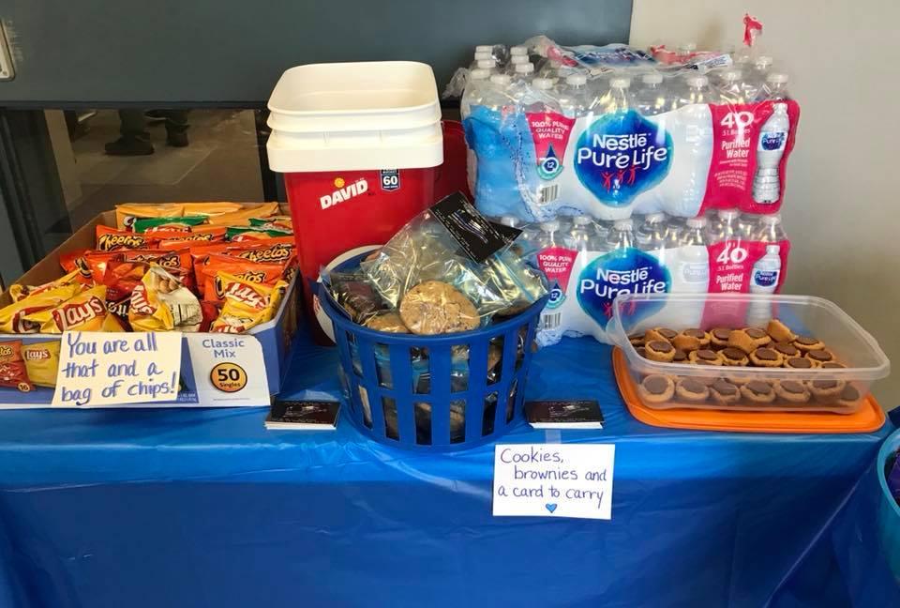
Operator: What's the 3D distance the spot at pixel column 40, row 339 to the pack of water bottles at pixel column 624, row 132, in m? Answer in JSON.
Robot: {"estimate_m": 0.83}
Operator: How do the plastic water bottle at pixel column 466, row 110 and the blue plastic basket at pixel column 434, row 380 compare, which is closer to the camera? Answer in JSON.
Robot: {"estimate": "blue plastic basket"}
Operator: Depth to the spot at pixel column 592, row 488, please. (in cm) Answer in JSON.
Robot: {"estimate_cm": 134}
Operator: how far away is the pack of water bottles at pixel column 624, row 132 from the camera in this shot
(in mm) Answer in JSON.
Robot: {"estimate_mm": 1390}
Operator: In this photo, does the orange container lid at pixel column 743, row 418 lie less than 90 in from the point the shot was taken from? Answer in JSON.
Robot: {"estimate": true}
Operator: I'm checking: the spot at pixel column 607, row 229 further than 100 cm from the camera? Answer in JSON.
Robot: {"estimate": true}
